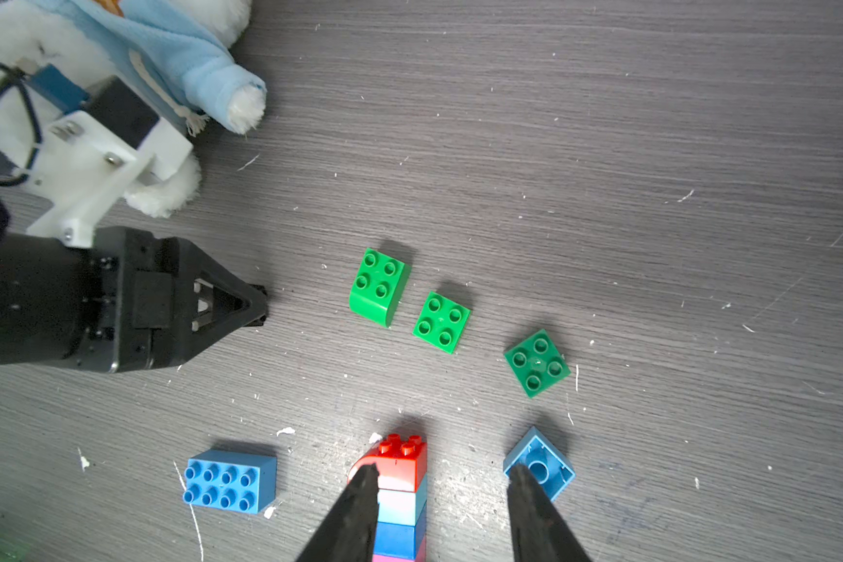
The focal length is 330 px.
(1) Compared to the blue brick seen at 231,480, is the curved green brick seen at 380,280 more to the left or to the right in this photo?
Solution: Right.
(2) To avoid the green square brick seen at 535,361, does the gripper go right or left?
Solution: Left.
(3) Which vertical direction in the frame gets the blue brick seen at 231,480 over to the green square brick seen at 535,361?
Solution: Up.
(4) After a forward step of 0.047m, would the gripper's fingertips sit beyond the green square brick seen at 535,361?
Solution: No.
(5) Picture-wise, does getting the blue brick seen at 231,480 to the curved green brick seen at 380,280 require moving it down or up?
Solution: Up.
